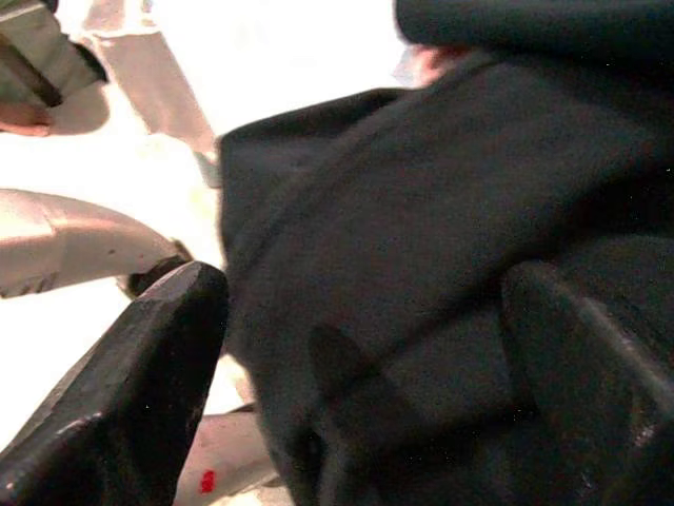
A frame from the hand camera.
1. Do you think point (295, 464) or point (598, 472) is closer to the camera? Tell me briefly.
The nearer one is point (598, 472).
2. Do you think point (571, 460) or point (554, 46) is closer to the camera? Tell me briefly.
The nearer one is point (571, 460).
3. From the camera, how far is point (518, 182) in cm? Roughly is fine. Tell me briefly.
Close to 11 centimetres.
4. What distance separates point (361, 428) from the camera in cm? Roughly is fine. Tell me briefly.
Close to 11 centimetres.
5. distance camera point (368, 273)
Use cm. Roughly is fine. Tell me briefly.
The depth is 12 centimetres.
